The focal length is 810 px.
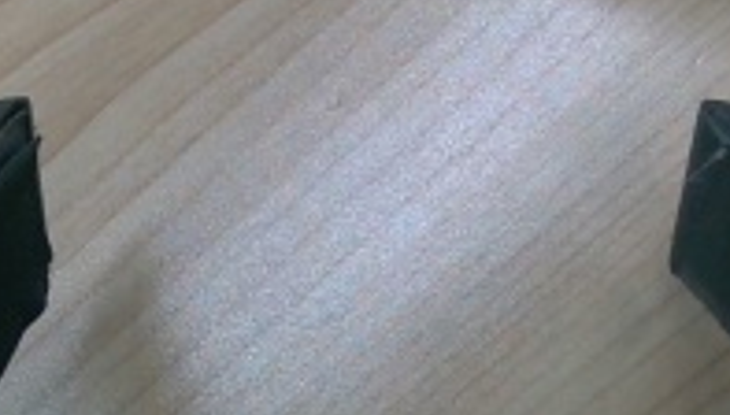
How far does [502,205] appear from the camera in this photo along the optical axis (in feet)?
0.392

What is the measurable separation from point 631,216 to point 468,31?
1.50 inches

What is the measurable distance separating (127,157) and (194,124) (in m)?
0.012

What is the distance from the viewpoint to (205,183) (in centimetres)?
12.2

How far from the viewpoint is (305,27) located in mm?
131

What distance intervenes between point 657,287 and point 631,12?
45 mm

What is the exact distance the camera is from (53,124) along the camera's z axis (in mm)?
126

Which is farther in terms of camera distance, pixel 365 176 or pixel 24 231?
pixel 365 176

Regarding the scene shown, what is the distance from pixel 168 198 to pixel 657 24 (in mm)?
82

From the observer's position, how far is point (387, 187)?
0.121 meters

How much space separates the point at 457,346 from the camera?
0.371ft

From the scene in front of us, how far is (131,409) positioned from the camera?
0.365ft

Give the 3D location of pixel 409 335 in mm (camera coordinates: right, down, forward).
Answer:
(6, 18, 114)

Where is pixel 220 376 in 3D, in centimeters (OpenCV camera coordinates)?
(-2.0, 2.3, 11.2)

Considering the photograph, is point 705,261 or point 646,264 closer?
point 705,261

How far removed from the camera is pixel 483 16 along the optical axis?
13.0 centimetres

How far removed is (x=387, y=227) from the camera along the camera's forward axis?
0.119 meters

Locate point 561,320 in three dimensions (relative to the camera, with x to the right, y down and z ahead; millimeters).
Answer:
(27, 15, 114)

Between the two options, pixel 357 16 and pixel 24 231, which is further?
pixel 357 16

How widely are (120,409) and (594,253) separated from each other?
0.070 metres
